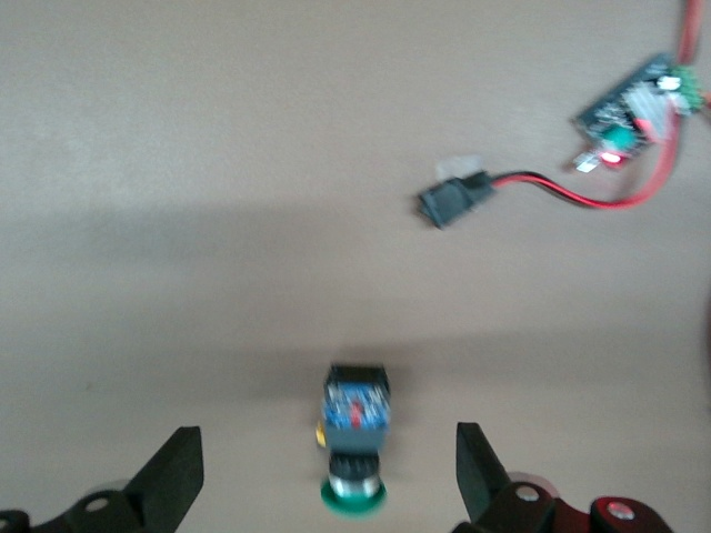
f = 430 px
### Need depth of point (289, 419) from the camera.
10.2 in

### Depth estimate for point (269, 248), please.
9.4 in

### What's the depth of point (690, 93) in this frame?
8.2 in

